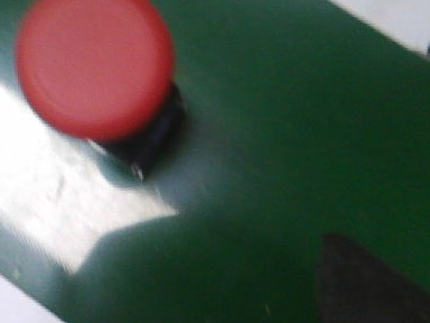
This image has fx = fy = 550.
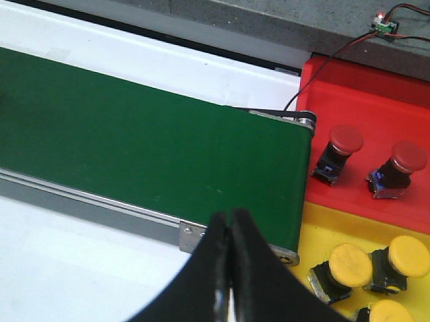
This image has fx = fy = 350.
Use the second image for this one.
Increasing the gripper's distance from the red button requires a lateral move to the left.
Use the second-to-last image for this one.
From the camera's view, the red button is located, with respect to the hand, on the left.
